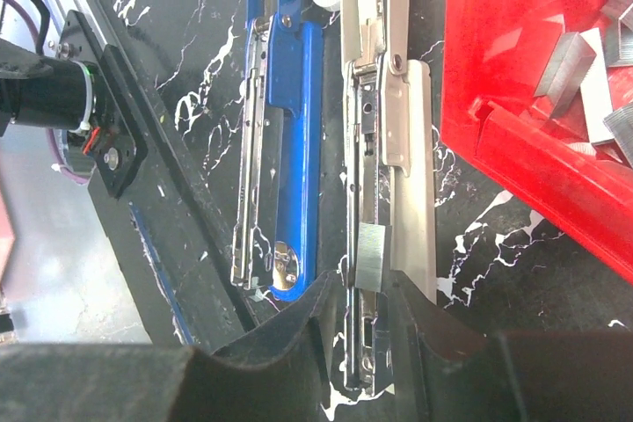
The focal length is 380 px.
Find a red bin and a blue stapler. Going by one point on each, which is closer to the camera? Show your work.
Red bin: pixel (606, 206), depth ≈ 9.9 cm
Blue stapler: pixel (274, 241), depth ≈ 20.1 cm
Depths: 9.9 < 20.1
Closer to the camera: red bin
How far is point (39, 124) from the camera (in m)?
0.324
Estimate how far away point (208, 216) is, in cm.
28.4
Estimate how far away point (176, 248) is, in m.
0.304
